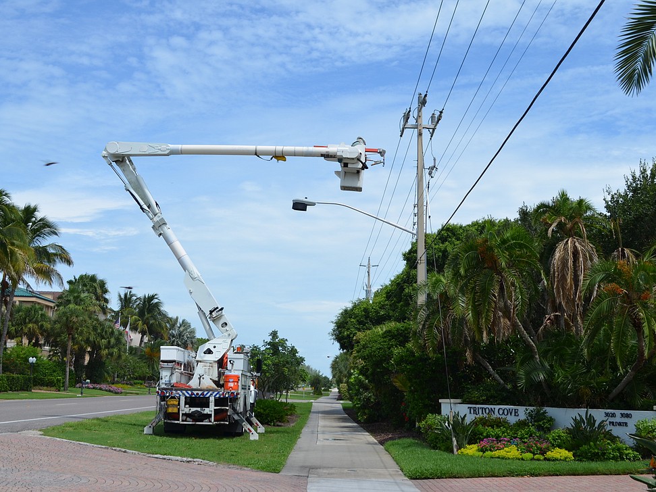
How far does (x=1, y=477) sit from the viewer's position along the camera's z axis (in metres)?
10.2

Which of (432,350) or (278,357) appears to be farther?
(278,357)

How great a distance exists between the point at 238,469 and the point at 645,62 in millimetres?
10040

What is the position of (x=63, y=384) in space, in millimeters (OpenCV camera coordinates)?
(-23958, 12564, 61569)

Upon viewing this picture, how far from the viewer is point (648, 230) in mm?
28463

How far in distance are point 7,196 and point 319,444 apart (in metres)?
33.0

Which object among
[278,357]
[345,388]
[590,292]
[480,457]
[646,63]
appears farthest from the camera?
[345,388]

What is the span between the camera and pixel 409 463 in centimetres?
1451

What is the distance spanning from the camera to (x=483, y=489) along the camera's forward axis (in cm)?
1176

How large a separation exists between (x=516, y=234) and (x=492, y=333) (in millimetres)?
2804

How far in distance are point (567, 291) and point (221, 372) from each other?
1070 cm

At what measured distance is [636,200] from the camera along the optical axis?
94.6 ft

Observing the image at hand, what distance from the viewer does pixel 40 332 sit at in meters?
63.6

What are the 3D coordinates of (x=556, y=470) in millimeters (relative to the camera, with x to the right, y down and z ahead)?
(4645, 4555, 13679)

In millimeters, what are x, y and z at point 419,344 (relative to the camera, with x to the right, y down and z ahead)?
(2831, 3048, 20927)

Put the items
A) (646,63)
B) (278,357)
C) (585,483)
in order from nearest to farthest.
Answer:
(646,63)
(585,483)
(278,357)

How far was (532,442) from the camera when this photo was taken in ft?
52.4

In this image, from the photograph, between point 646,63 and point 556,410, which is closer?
point 646,63

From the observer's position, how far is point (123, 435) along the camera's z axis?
18.4 meters

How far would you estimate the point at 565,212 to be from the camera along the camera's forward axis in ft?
70.9

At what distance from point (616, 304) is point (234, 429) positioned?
11285mm

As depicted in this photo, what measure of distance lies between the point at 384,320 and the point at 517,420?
2268cm

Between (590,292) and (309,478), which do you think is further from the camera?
(590,292)
